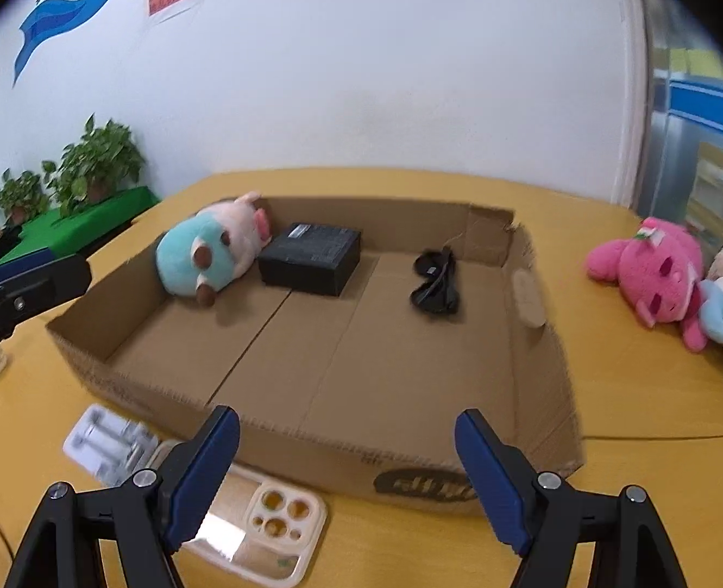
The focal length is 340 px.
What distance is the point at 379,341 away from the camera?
322mm

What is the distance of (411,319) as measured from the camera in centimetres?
34.7

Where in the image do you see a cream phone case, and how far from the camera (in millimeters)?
[263,535], 165 millimeters

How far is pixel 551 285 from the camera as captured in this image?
1.342ft

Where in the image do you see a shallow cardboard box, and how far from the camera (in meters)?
(545, 377), 0.211 meters

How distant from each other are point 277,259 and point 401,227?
176mm

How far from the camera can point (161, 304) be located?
385 millimetres

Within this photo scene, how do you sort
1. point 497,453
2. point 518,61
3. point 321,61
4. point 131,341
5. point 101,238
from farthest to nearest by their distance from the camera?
1. point 101,238
2. point 321,61
3. point 518,61
4. point 131,341
5. point 497,453

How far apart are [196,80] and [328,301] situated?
1022mm

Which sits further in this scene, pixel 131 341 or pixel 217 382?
pixel 131 341

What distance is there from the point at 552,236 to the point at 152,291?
65.5 centimetres

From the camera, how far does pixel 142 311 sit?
0.355m

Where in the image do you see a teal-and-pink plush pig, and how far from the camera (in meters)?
(208, 252), 0.321 meters

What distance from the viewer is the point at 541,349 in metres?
0.233

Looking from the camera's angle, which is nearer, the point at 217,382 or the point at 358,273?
the point at 217,382

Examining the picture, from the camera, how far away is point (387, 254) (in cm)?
46.5

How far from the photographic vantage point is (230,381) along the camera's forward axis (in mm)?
281

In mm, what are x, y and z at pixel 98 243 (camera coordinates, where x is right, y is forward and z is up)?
(-1006, 986, 219)

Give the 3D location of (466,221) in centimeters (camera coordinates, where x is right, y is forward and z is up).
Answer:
(13.9, 42.3, 9.7)

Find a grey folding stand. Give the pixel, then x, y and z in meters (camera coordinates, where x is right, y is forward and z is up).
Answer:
(111, 442), at (-0.210, 0.201, -0.121)

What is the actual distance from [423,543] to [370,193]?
67.4 cm

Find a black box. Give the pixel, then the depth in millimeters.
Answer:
(312, 252), 383 millimeters
